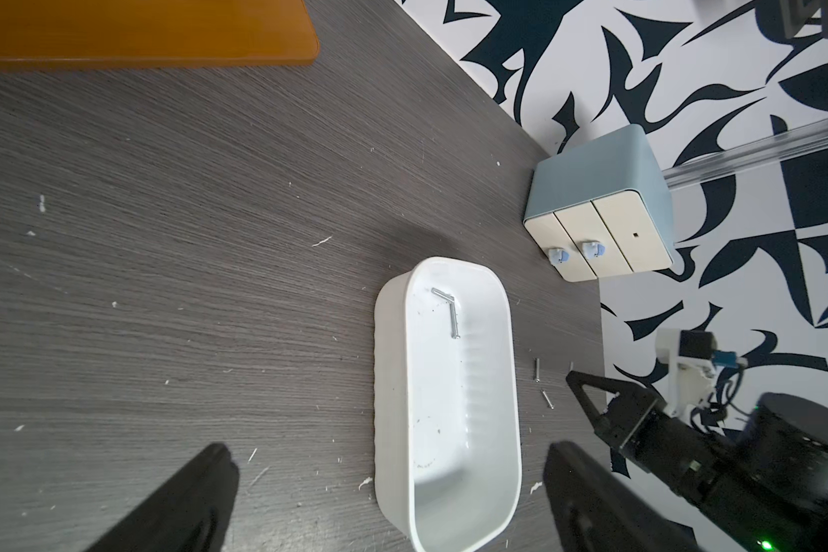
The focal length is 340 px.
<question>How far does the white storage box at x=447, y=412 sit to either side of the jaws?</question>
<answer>Right: 77 mm.</answer>
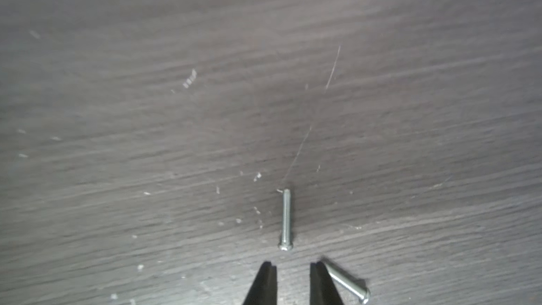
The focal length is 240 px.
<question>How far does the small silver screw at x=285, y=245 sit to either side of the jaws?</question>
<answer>Left: 11 mm.</answer>
